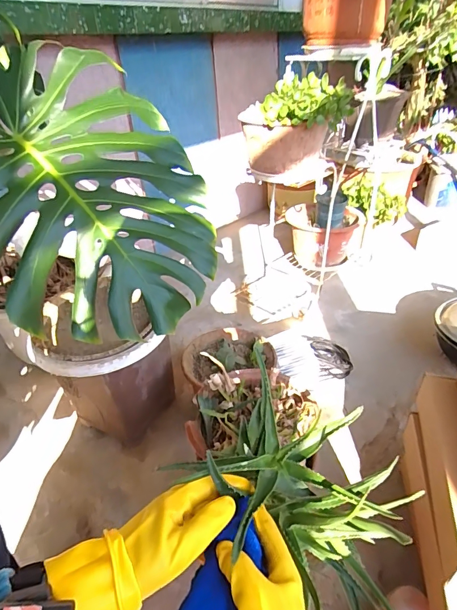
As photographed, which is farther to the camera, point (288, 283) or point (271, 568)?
point (288, 283)

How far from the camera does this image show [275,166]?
40.35 inches

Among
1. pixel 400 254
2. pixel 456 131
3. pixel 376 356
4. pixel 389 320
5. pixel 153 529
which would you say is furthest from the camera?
pixel 456 131

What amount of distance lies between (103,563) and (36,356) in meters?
0.554

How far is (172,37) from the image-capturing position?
1.337 meters

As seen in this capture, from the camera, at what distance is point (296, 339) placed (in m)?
1.142

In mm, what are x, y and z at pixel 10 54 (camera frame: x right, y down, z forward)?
(-327, -375, 562)

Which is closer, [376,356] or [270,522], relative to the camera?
[270,522]

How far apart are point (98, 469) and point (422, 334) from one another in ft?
3.469

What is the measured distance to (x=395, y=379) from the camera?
111.1cm

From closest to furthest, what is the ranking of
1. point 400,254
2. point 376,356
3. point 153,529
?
point 153,529 → point 376,356 → point 400,254

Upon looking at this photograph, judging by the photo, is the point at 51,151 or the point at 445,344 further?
the point at 445,344

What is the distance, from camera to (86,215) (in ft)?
1.759

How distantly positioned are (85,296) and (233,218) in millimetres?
1627

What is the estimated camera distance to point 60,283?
113.0 centimetres

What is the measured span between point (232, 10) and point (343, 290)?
1188 millimetres

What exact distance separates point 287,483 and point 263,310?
926mm

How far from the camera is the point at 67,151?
0.553 m

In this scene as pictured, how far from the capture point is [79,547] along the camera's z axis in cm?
31.5

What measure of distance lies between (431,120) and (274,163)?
6.183ft

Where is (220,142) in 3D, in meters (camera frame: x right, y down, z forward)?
(-0.037, -0.772, 1.788)

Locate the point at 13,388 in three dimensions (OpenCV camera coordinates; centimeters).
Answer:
(-64.9, 25.1, 113.1)

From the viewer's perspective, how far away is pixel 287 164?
1019 millimetres
